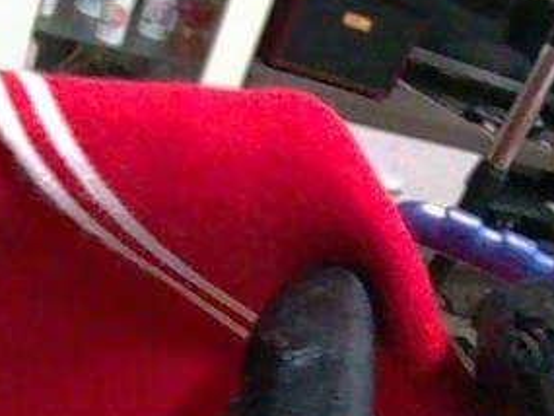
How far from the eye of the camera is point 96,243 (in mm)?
102

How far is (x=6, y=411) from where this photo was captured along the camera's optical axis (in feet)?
0.391

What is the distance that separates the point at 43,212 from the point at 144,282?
1.5 cm

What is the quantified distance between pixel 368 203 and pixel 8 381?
0.199 ft

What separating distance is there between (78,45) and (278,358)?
0.968 metres

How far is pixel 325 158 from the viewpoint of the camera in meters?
0.094

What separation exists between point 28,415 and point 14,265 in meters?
0.026

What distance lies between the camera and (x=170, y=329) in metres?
0.108

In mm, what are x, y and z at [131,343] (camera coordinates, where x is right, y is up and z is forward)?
(-20, -19, 111)

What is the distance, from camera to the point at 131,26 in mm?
998

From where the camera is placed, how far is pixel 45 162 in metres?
0.097

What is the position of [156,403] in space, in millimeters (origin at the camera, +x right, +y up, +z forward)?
(-17, -28, 114)

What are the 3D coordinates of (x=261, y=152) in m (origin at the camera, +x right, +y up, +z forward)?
(-0.002, 0.006, 0.095)

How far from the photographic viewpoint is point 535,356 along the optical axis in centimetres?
7.2

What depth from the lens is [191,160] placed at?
0.097m

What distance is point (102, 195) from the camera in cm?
9.9
